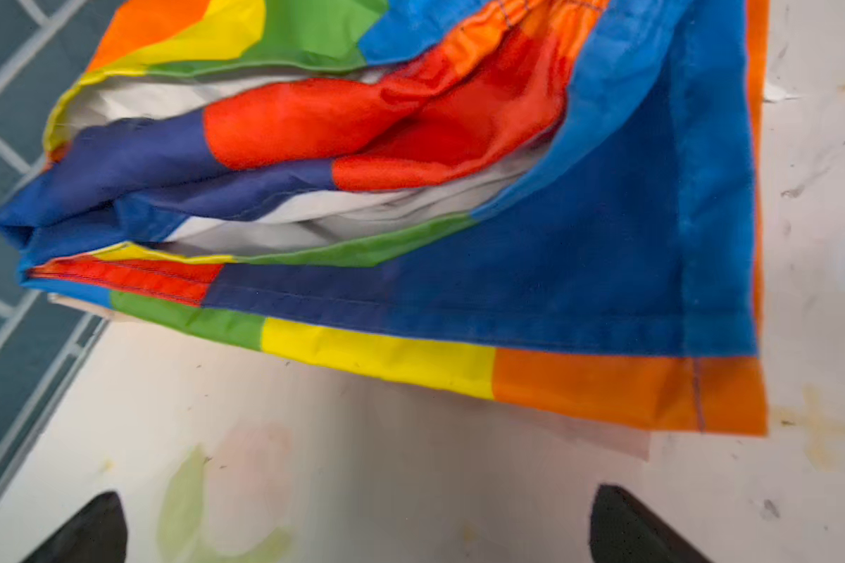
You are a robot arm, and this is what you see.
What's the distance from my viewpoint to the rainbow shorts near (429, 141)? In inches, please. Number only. 4.9
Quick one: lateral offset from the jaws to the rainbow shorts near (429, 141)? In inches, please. right 0.8
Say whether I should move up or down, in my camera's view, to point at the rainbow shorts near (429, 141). up
